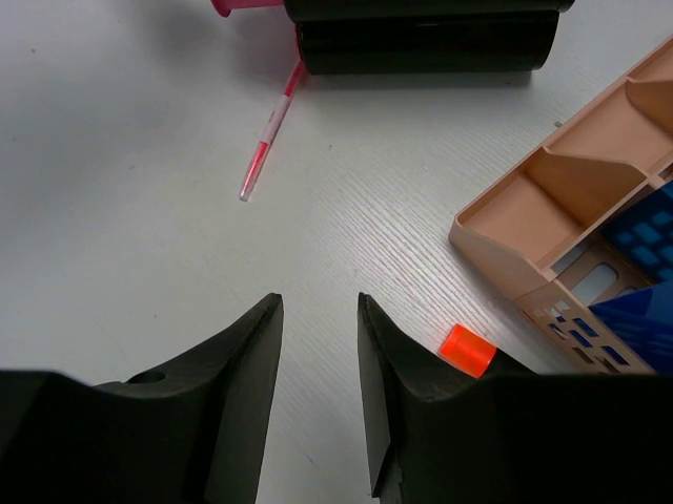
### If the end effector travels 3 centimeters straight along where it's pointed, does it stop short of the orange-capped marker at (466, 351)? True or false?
true

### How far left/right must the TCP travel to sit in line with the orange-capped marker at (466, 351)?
Probably 9.7 centimeters right.

